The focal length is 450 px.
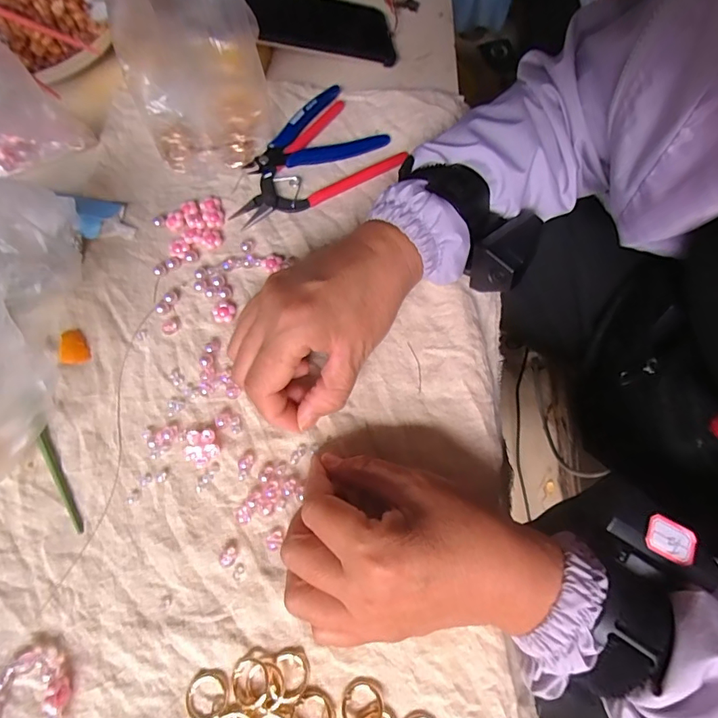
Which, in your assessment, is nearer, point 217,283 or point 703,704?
point 703,704

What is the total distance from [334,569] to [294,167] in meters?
0.295

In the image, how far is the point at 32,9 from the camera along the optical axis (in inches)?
15.98

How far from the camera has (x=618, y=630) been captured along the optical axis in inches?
8.83

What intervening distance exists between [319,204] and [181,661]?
31.5 cm

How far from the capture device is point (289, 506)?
28.6cm

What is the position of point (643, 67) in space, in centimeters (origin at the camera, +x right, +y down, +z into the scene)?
(15.6, -16.0, 23.3)

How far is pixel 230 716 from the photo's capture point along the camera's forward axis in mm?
253

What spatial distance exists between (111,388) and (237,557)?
0.141m

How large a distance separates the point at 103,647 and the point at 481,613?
210mm

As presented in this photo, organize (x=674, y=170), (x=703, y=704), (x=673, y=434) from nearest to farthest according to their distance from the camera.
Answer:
(x=703, y=704) → (x=674, y=170) → (x=673, y=434)

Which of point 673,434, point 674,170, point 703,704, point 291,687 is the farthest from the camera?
point 673,434

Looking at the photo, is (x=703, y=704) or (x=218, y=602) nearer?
(x=703, y=704)

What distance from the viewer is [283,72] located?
0.391m

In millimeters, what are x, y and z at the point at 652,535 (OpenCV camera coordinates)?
(159, 95, 248)

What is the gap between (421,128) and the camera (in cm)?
36.8

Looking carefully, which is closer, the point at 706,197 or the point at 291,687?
the point at 706,197

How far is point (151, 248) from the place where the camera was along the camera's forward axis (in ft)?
1.116

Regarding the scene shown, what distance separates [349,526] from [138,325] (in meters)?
0.209

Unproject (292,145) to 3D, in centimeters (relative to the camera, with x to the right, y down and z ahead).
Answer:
(-5.6, -18.0, 36.5)

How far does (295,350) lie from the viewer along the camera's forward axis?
24.8 centimetres

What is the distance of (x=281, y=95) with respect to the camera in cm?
37.9

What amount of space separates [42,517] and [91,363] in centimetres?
9.9
